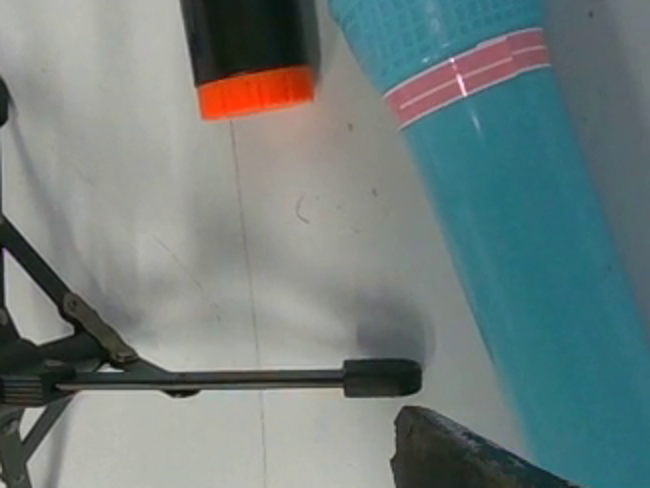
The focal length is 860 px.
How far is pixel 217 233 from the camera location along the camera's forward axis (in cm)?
28.0

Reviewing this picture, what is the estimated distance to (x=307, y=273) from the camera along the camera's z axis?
26.6 centimetres

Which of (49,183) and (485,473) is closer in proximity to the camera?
(485,473)

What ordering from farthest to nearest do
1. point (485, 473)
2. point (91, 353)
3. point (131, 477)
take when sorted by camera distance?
1. point (131, 477)
2. point (91, 353)
3. point (485, 473)

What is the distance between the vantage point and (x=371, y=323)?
0.258 meters

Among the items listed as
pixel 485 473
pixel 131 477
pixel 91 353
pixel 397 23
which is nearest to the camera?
pixel 485 473

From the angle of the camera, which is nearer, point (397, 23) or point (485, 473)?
point (485, 473)

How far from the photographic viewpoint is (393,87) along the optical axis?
0.208 m

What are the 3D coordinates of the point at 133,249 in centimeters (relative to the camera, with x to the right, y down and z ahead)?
(-6.7, 0.2, 29.7)

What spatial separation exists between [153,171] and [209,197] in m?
0.024

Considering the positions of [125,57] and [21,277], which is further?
[21,277]

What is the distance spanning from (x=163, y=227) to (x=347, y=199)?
6.9 cm

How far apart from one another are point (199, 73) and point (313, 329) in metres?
0.084

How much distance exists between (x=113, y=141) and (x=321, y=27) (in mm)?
86

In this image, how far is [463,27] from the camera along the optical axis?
0.652 feet

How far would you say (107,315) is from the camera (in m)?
0.308

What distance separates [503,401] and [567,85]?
8.2 cm

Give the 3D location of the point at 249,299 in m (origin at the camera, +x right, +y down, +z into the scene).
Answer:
(-0.025, 0.018, 0.277)

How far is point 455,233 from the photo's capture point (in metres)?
0.212

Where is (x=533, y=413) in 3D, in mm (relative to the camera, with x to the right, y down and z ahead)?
(47, 40, 212)

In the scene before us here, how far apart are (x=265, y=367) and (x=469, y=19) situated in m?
0.128

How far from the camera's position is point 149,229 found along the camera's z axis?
293 millimetres

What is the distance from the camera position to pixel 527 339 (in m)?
0.207
